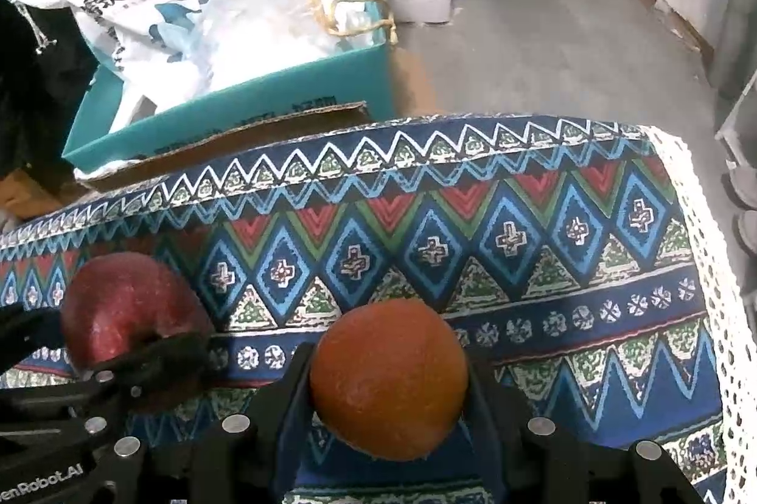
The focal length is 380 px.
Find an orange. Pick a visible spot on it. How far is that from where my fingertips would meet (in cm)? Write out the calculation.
Where the fingertips would meet: at (391, 364), depth ≈ 12.9 cm
Orange: at (389, 381), depth ≈ 8.8 cm
Ahead = object depth − fingertip depth = 8.8 − 12.9 = -4.1 cm
Right of the fingertips ≈ -0.1 cm
Down from the fingertips ≈ -0.7 cm
Distance = √(ahead² + right² + down²) = √((-4.1)² + (-0.1)² + (-0.7)²) = 4.2 cm
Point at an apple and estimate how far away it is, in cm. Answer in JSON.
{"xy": [124, 314], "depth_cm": 11.7}
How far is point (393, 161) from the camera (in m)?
0.179
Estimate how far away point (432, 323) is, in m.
0.101
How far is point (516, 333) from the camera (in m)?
0.156
